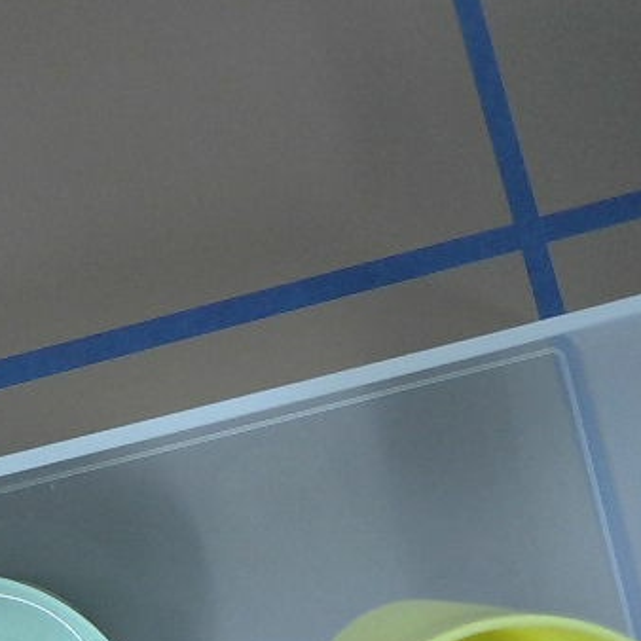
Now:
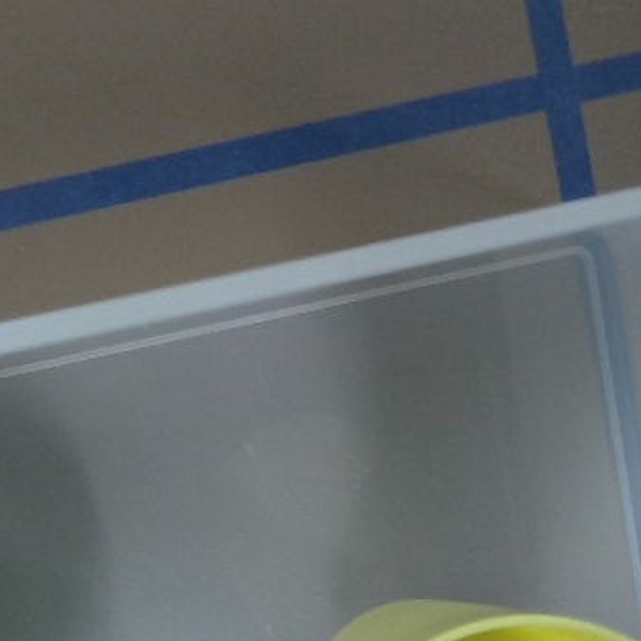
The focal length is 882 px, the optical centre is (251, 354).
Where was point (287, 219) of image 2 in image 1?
[336, 336]
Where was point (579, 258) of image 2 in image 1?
[554, 356]
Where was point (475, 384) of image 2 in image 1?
[483, 453]
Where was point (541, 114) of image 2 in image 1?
[519, 253]
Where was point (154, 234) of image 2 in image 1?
[241, 351]
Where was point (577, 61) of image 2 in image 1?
[542, 213]
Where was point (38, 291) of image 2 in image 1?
[160, 396]
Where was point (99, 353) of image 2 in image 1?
[204, 440]
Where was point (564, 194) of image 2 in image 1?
[539, 311]
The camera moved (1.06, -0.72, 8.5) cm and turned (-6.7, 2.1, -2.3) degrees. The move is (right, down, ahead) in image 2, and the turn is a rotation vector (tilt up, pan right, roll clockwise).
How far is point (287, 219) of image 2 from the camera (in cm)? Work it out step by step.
Same point in image 1: (336, 336)
Lens distortion: small
Without the rotation = (336, 336) rotated by (6.7, -2.1, 2.3) degrees = (307, 235)
Shift in x = 307 - 287 = 20 px
Pixels from centre = 307 - 251 = 56 px
Depth = (focal length * move right - pixels from centre * move ahead) / shift = (882 * 1.06 - 56 * 8.5) / 20 = (934.92 - 476) / 20 = 458.92 / 20 = 22.9 cm
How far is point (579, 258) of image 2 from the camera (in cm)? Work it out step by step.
Same point in image 1: (554, 356)
Lens distortion: small
Without the rotation = (554, 356) rotated by (6.7, -2.1, 2.3) degrees = (522, 265)
Shift in x = 522 - 579 = -57 px
Pixels from centre = 522 - 251 = 271 px
Depth = (focal length * move right - pixels from centre * move ahead) / shift = (882 * 1.06 - 271 * 8.5) / (-57) = (934.92 - 2303.5) / (-57) = -1368.58 / (-57) = 24.0 cm
